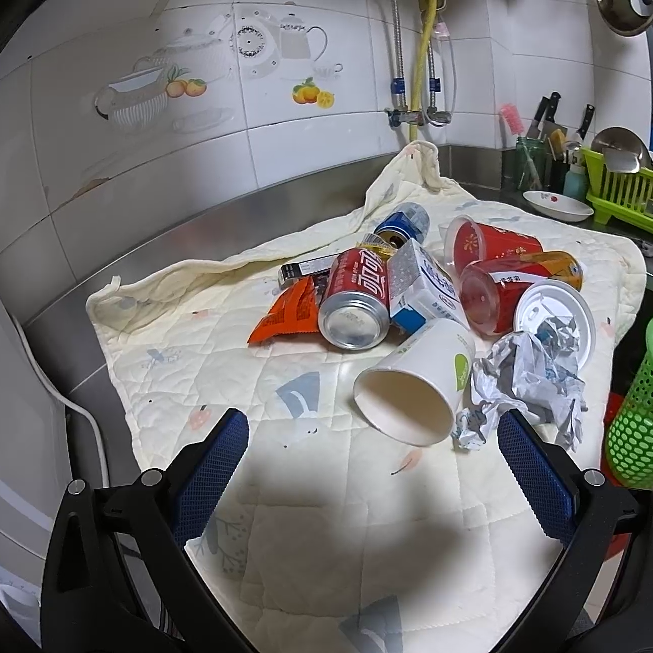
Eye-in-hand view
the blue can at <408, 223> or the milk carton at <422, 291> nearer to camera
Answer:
The milk carton.
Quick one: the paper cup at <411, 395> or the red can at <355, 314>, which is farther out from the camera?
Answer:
The red can.
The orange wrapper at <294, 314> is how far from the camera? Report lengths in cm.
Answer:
Approx. 29.9 cm.
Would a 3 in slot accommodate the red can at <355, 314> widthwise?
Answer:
Yes.
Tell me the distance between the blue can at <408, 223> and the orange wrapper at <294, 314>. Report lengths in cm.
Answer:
Approx. 20.9 cm.
